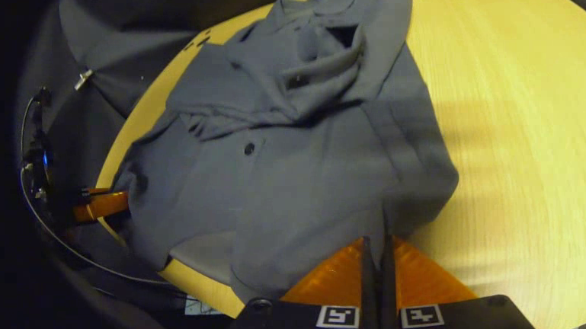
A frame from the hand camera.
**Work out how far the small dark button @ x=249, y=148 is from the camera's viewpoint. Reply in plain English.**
The small dark button @ x=249, y=148 is at a depth of 11 in.

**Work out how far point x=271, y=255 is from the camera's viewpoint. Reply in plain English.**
Point x=271, y=255 is at a depth of 8 in.

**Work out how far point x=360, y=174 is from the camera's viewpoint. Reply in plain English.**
Point x=360, y=174 is at a depth of 7 in.

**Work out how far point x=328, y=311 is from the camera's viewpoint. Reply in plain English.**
Point x=328, y=311 is at a depth of 3 in.

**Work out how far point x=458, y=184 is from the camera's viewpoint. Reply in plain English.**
Point x=458, y=184 is at a depth of 6 in.

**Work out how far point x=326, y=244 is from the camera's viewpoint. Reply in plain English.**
Point x=326, y=244 is at a depth of 7 in.

